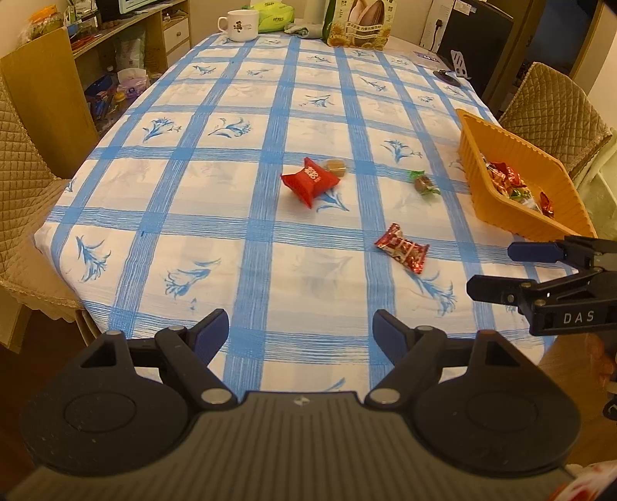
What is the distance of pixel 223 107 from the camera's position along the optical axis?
16.06 inches

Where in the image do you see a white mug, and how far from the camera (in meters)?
(238, 25), 0.565 meters

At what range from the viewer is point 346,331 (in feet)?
0.778

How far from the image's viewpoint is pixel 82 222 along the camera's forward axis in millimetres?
265

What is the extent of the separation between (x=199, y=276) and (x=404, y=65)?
74.8cm

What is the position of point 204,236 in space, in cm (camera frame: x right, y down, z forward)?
(-9.5, -0.8, 27.4)

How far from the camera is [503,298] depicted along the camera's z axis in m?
0.161

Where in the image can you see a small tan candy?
(336, 167)

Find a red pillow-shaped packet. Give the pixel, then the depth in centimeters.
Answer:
(310, 180), 29.3 centimeters

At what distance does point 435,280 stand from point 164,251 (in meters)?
0.275

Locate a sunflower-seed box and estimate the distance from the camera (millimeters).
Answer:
(360, 23), 593 millimeters

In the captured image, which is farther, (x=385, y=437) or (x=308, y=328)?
(x=308, y=328)

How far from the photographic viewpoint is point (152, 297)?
0.232 metres

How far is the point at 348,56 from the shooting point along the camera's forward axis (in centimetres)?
61.1

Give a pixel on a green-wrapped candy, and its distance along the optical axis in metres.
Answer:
(424, 183), 0.336 metres

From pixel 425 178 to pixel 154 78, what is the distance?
1.286 metres

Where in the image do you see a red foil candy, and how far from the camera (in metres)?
[403, 247], 0.276 metres

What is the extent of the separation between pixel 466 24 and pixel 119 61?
5.104 ft

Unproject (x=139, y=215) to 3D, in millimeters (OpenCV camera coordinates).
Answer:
(-177, -32, 279)

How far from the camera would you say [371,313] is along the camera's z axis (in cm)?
24.9

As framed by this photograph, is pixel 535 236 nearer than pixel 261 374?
No

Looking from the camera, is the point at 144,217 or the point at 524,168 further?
the point at 524,168

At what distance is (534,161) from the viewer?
1.275ft
